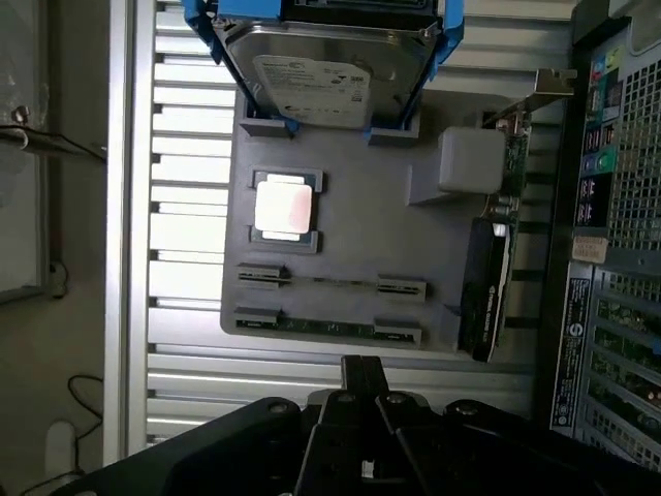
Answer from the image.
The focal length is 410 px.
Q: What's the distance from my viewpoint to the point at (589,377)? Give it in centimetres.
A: 30.4 centimetres.
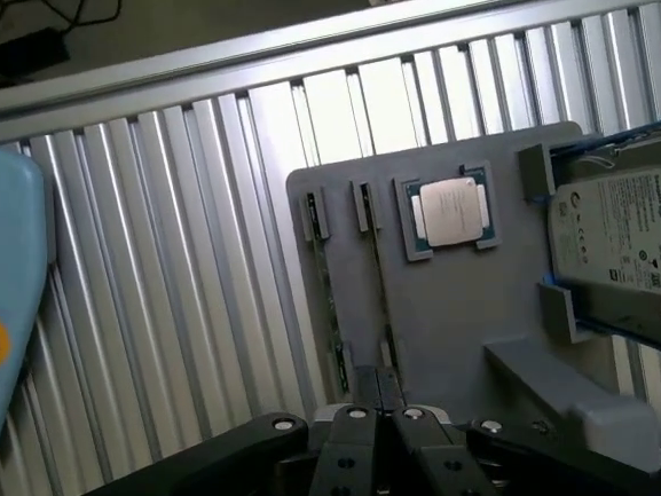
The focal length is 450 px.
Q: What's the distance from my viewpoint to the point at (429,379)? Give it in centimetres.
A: 31.7 centimetres.
